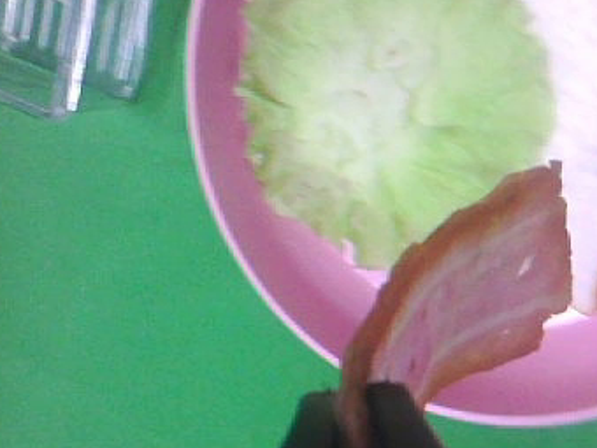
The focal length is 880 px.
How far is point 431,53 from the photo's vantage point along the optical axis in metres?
0.276

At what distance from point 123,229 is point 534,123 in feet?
0.639

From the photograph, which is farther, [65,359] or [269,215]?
[65,359]

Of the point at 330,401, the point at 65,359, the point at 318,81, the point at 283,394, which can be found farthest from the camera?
the point at 65,359

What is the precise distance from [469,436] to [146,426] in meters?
0.150

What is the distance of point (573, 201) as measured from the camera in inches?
10.32

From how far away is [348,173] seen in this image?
0.978 ft

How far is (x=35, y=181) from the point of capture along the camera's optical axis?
0.407 metres

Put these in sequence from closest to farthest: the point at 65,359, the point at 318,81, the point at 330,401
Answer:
the point at 330,401, the point at 318,81, the point at 65,359

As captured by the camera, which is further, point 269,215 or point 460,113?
point 269,215

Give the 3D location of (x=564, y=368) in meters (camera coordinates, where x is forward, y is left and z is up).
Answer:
(0.286, -0.088, -0.048)

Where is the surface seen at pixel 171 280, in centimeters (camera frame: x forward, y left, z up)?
(37.7, 5.4, -2.4)

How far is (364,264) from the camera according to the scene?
30.6 cm

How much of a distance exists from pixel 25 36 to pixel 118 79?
0.055m

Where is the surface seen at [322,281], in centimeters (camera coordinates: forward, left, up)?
(32.2, -0.9, -2.1)

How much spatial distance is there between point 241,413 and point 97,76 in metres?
0.155

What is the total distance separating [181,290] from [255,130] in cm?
9.1

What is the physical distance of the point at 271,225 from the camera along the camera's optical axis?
32.4 cm

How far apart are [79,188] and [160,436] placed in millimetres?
115

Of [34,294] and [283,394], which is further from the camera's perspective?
[34,294]

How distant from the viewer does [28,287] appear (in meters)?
0.418

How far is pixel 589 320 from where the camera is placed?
0.935 ft

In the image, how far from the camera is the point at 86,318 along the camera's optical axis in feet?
1.322
